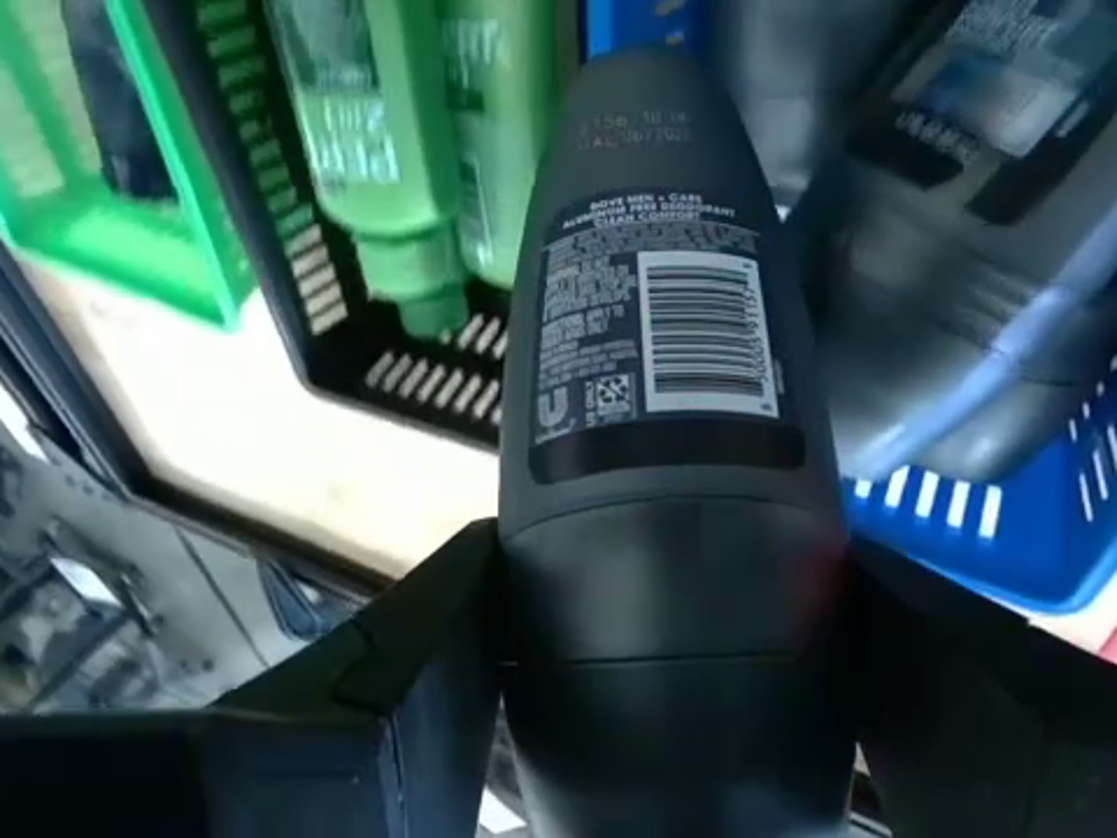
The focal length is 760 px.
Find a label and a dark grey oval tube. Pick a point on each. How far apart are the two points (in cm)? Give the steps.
Label: at (655, 345), depth ≈ 8.6 cm
Dark grey oval tube: at (671, 524), depth ≈ 7.9 cm
Gap in the image plane ≈ 2.0 cm
Depth gap = 8.6 - 7.9 = 0.7 cm
Distance = sqrt(gap in the image plane^2 + depth gap^2) = sqrt(2.0^2 + 0.7^2) = 2.1 cm
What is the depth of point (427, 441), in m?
0.333
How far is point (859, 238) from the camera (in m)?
0.127
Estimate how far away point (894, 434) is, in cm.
14.0
